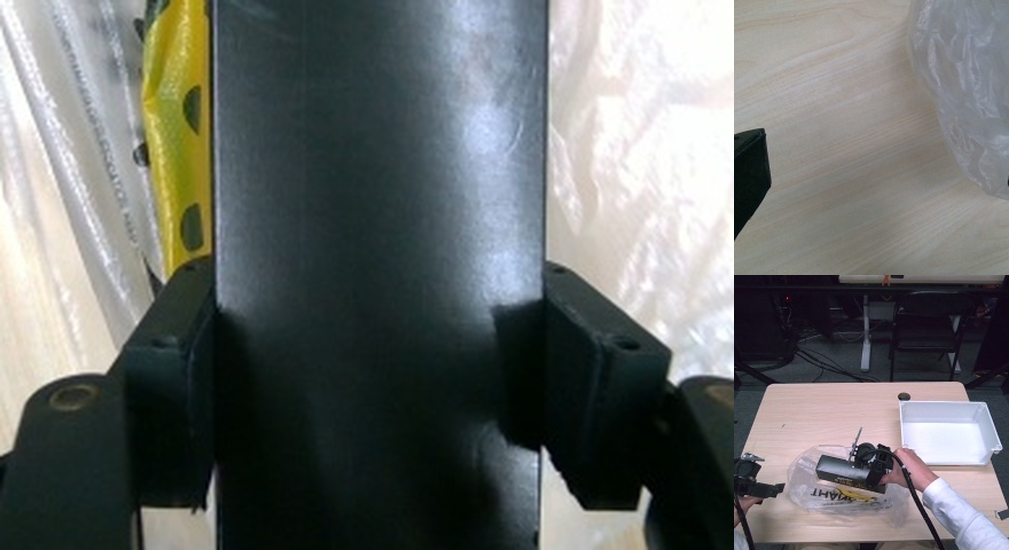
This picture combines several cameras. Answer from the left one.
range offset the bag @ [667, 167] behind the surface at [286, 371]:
4.6 inches.
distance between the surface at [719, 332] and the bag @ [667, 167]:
2.4 inches.
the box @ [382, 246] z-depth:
3.4 inches.
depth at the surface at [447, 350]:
3.5 inches.
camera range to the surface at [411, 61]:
3.4 inches.
